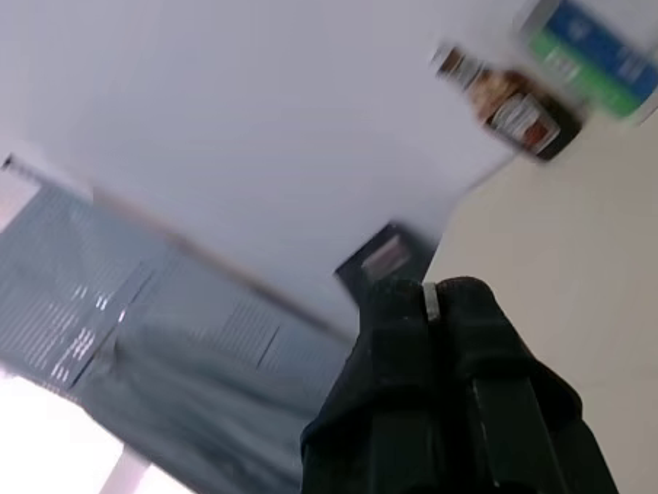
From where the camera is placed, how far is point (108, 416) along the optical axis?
1318 millimetres

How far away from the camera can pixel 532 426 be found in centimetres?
6.0

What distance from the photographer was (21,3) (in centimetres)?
96.7

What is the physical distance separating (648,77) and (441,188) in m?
0.415

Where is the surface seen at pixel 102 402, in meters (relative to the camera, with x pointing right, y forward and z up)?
(-0.507, 1.320, -0.352)

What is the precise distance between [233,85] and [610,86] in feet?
1.889

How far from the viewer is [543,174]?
0.651 metres

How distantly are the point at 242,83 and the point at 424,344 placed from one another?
873 mm

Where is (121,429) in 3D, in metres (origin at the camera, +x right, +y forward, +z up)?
(-0.465, 1.317, -0.411)

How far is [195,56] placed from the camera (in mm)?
890

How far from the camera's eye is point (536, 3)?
0.490m

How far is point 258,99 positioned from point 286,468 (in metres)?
0.865

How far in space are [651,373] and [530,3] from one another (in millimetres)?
343

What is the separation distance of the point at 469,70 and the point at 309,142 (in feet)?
1.205

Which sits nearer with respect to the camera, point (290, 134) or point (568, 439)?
point (568, 439)

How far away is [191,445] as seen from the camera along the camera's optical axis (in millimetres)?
1345

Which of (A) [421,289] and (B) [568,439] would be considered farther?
(A) [421,289]

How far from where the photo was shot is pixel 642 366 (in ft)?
1.104

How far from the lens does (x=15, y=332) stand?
132.8 centimetres

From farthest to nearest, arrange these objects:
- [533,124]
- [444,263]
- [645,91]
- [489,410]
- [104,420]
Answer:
[104,420]
[444,263]
[533,124]
[645,91]
[489,410]

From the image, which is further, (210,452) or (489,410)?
(210,452)

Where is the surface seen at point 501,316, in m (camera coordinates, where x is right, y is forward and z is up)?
(0.024, 0.080, -0.010)

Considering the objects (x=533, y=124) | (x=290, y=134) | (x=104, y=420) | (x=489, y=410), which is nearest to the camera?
(x=489, y=410)
